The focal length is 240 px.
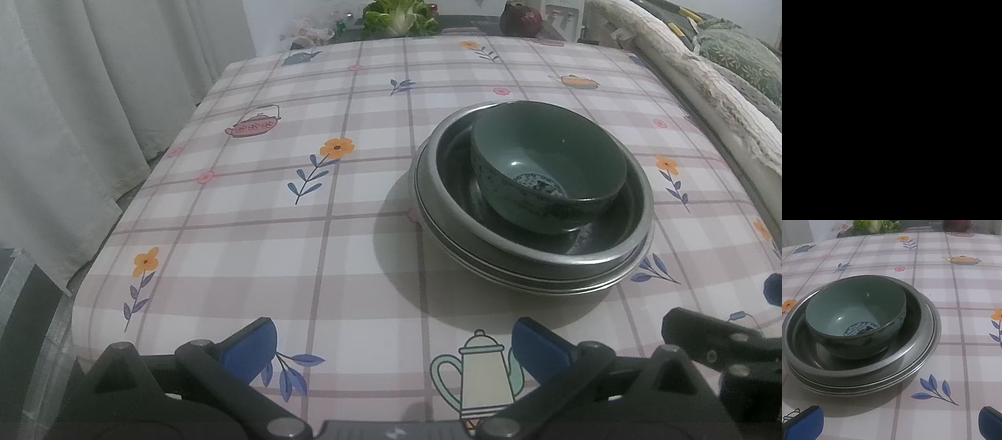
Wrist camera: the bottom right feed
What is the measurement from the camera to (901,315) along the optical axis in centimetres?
24.7

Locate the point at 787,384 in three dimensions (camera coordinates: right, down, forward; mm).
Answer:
(-131, 65, 281)

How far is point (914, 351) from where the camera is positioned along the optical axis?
9.21 inches

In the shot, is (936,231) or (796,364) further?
(936,231)

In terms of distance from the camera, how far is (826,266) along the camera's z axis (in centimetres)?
53.3

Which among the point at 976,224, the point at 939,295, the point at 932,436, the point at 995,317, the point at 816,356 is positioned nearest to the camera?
the point at 932,436

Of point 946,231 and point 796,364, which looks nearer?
point 796,364

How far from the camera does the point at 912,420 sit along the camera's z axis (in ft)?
0.749

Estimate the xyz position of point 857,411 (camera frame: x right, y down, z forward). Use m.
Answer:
(-0.036, 0.084, 0.243)

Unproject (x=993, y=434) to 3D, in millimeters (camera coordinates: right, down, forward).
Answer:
(50, 51, 106)

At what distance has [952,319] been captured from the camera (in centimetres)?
33.8

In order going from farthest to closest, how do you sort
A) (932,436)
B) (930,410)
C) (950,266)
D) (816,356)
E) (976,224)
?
(976,224) > (950,266) > (816,356) > (930,410) > (932,436)

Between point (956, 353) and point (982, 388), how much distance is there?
59mm

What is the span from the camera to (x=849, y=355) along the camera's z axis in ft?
0.789

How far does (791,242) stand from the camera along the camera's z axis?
70.33 inches

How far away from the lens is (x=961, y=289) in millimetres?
397

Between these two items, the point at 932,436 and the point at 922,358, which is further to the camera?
the point at 922,358

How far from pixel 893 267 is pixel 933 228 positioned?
0.440m

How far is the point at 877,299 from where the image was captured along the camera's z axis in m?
0.313

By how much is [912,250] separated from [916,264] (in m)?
0.075

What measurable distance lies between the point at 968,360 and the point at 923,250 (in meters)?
0.341

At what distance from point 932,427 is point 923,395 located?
0.038 m

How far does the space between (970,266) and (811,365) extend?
35.7 cm
